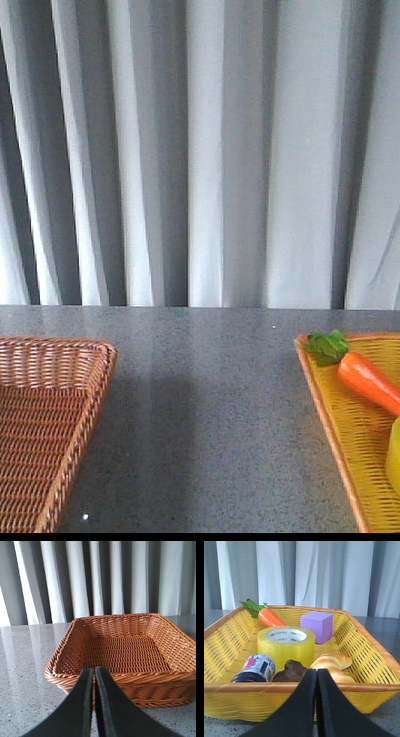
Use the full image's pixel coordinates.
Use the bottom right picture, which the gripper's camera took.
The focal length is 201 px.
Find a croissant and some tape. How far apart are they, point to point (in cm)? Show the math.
Croissant: pixel (331, 664), depth ~ 31.2 cm
Tape: pixel (286, 645), depth ~ 34.4 cm
Offset in the image plane ~ 7.9 cm
Depth offset = 34.4 - 31.2 = 3.2 cm
Distance = sqrt(offset in the image plane**2 + depth offset**2) = sqrt(7.9**2 + 3.2**2) = 8.5 cm
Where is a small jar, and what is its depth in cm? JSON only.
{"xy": [254, 668], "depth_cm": 26.3}
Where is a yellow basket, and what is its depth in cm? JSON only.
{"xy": [383, 656], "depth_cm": 29.9}
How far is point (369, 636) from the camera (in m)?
0.37
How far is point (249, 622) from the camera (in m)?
0.51
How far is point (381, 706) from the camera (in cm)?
29.4
